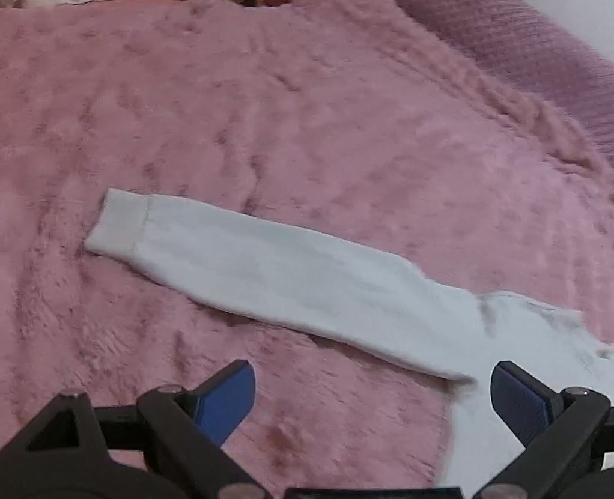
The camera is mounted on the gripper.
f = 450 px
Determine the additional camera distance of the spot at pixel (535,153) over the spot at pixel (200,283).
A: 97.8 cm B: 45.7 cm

A

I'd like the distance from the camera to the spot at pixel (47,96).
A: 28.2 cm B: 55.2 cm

B

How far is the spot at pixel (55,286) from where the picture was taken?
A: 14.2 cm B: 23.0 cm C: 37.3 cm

C

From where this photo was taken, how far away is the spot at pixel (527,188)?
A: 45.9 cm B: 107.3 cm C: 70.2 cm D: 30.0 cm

B

